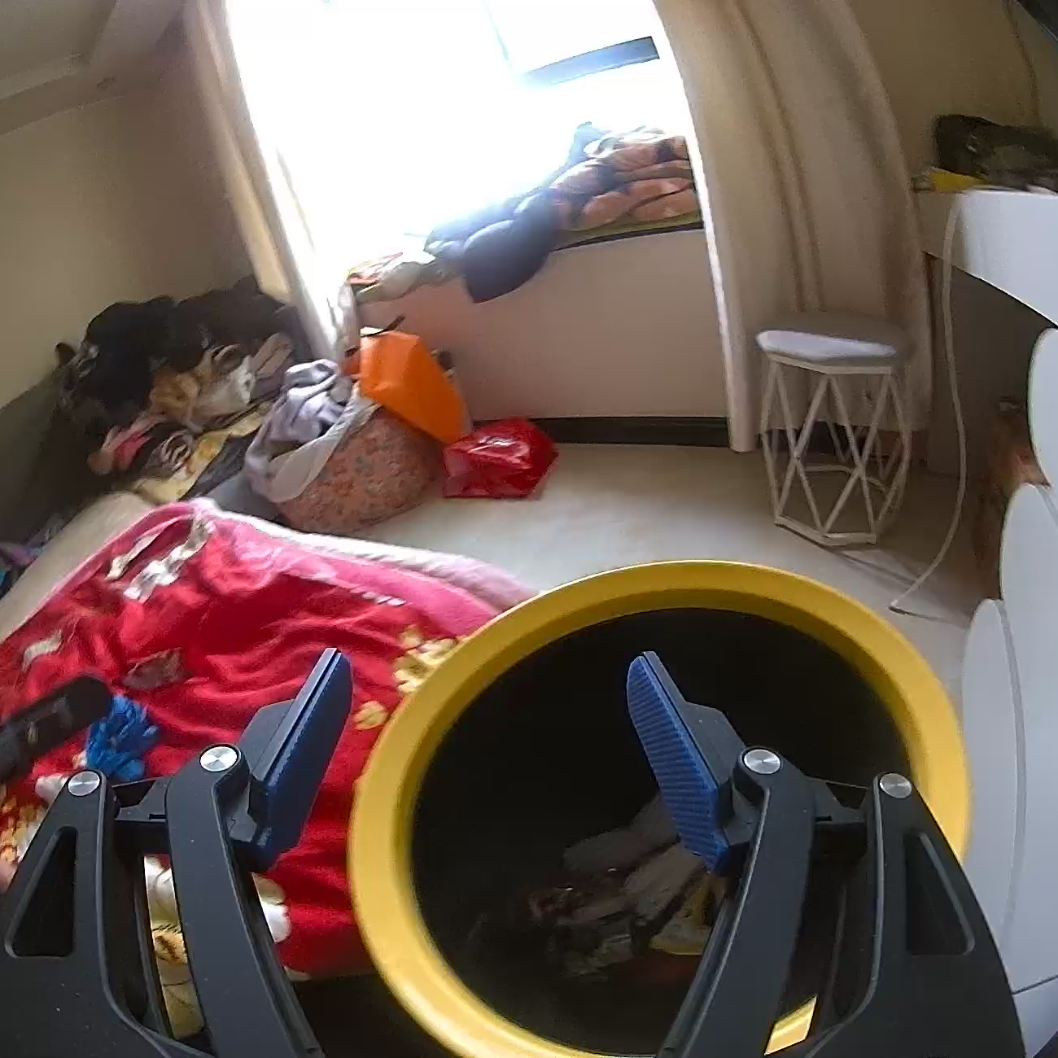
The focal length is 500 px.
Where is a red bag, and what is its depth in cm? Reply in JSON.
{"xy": [500, 461], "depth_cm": 148.9}
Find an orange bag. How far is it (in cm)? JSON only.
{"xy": [401, 376], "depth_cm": 147.4}
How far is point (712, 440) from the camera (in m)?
1.36
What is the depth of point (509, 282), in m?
1.36
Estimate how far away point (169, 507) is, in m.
0.77
